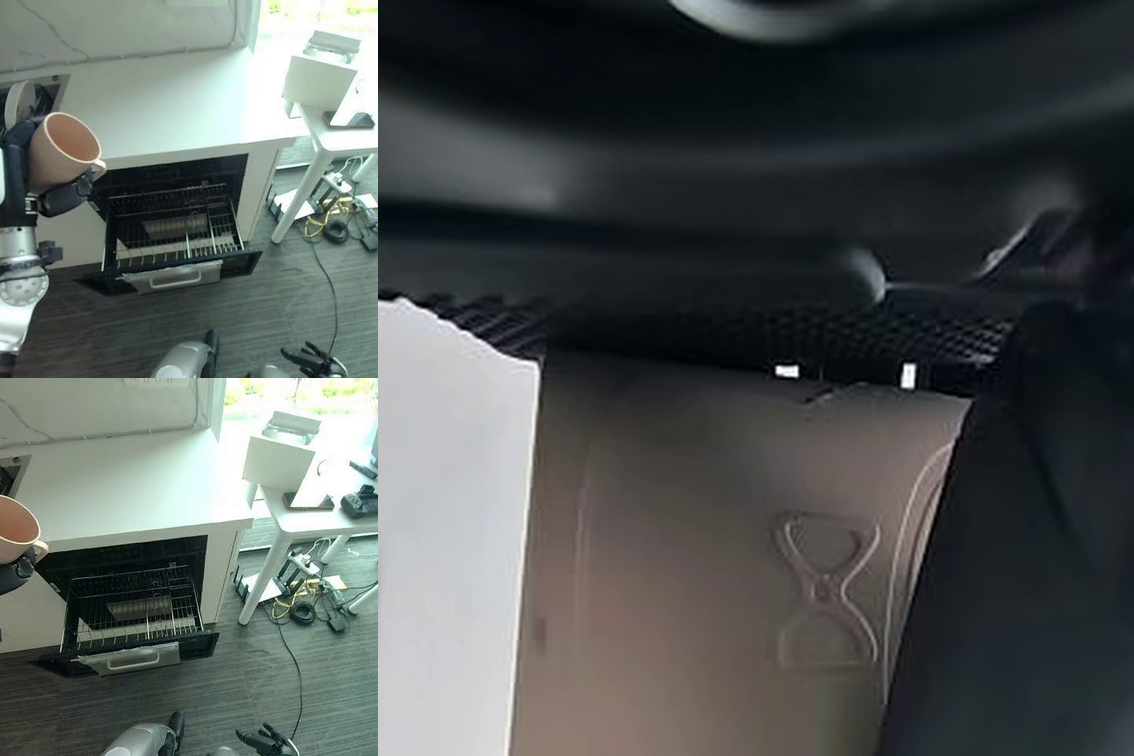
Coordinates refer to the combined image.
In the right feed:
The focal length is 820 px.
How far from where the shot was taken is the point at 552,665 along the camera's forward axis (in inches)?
3.42

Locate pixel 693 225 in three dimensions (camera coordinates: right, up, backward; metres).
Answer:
(-0.004, 0.010, -0.058)

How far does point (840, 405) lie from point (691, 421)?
1.7 centimetres

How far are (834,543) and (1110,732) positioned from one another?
38mm

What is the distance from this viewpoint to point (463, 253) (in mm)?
64

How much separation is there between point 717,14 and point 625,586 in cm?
5.8

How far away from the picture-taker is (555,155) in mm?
54

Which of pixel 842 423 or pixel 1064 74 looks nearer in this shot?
pixel 1064 74

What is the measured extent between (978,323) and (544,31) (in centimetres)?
4.6

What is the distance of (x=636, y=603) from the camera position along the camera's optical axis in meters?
0.09

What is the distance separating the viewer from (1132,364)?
0.188 ft

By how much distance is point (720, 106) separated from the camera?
0.169ft

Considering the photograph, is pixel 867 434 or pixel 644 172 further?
pixel 867 434

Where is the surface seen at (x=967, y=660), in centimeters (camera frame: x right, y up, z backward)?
(1.8, -2.4, -6.7)

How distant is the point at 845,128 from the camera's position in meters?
0.05

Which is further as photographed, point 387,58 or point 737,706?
point 737,706

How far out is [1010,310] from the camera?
0.244 feet

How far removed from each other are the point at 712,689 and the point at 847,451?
0.03m

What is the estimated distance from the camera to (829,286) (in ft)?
0.21

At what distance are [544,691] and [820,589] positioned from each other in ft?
0.11

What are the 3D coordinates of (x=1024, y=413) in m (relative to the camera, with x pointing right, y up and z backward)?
(0.021, -0.003, -0.064)
